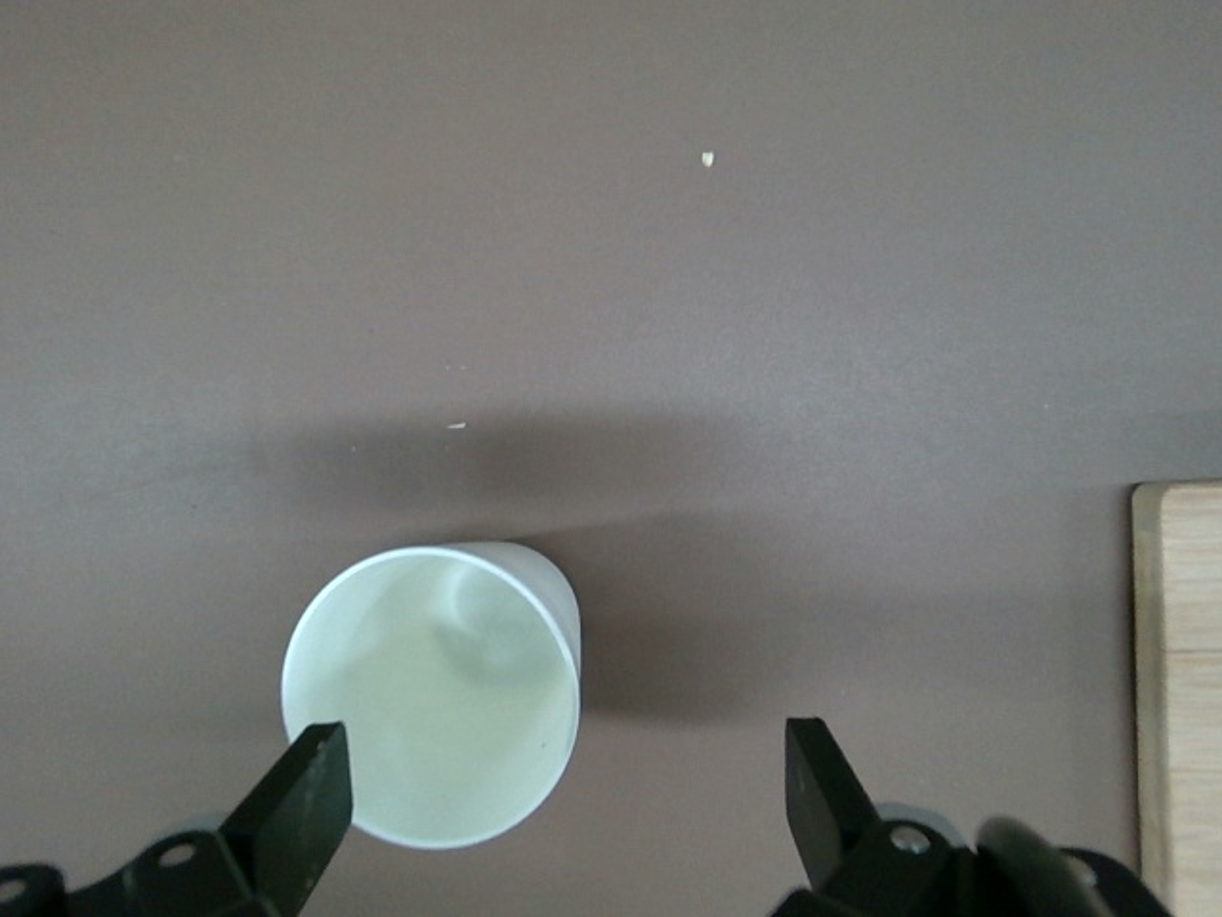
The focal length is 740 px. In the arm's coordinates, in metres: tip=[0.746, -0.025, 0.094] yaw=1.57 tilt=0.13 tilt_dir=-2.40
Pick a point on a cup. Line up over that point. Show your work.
Cup: pixel (443, 650)
Where the gripper would land: (607, 626)
Gap right in the picture ~ -0.057 m
Gap up in the picture ~ -0.006 m
Picture right, in the arm's axes = (cos(yaw), sin(yaw)) = (cos(1.57), sin(1.57)) = (0.001, 1.000)
Picture up, in the arm's axes = (-sin(yaw), cos(yaw)) = (-1.000, 0.001)
Move = gap right * picture right + gap up * picture up = -0.057 * (0.001, 1.000) + (-0.006) * (-1.000, 0.001) = (0.006, -0.057) m
Goal = tip + move = (0.746, -0.025) + (0.006, -0.057) = (0.752, -0.082) m
Distance to move = sqrt(0.006**2 + (-0.057)**2) = 0.057 m
Lined up before moving (within 0.02 m)? 0.057 >= 0.02, so no
